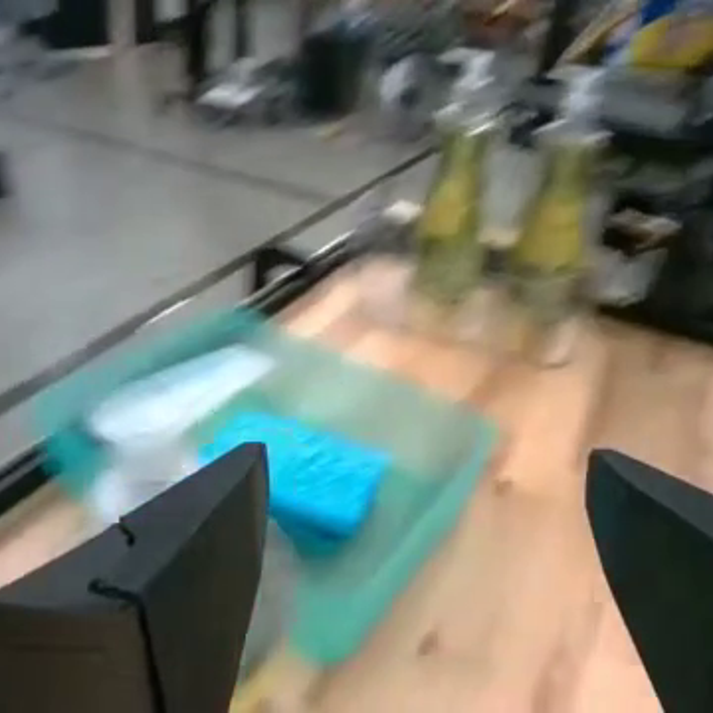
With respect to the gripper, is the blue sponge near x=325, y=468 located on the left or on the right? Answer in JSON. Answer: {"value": "left"}
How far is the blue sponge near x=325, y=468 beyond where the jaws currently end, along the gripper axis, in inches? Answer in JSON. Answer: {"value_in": 10.2}
